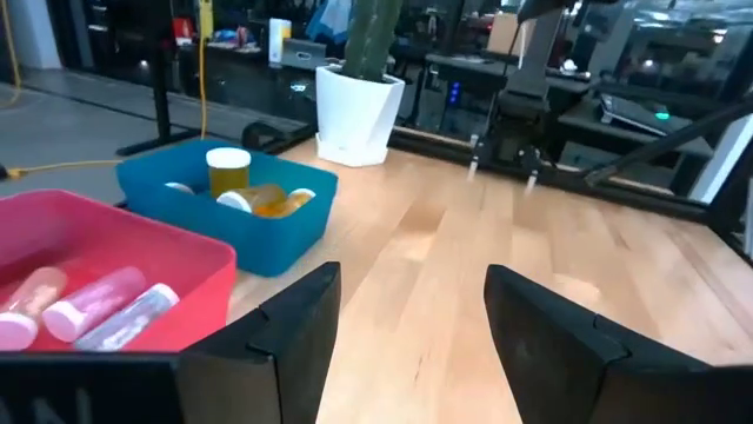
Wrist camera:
If two balls were rolled at equal speed straight from the camera, one to the pink bottle near (x=85, y=307) and one to the white cap near (x=226, y=158), which object would be hit later, the white cap near (x=226, y=158) or the pink bottle near (x=85, y=307)?

the white cap

If you sort the white cap near (x=226, y=158) and the pink bottle near (x=85, y=307) by x ascending, which is at index 0, the pink bottle near (x=85, y=307) or the white cap near (x=226, y=158)?

the pink bottle

Dragging a cursor across the photo from the left edge to the right edge, which would it pass first, the white cap near (x=226, y=158) or the pink bottle near (x=85, y=307)?

the pink bottle

If the picture were mirrored top-to-bottom, would the white cap near (x=226, y=158) then sit nearer the top edge than the pink bottle near (x=85, y=307)?

no

Would a student be correct in claiming the camera is closer to the white cap near (x=226, y=158) than to the pink bottle near (x=85, y=307)?

no

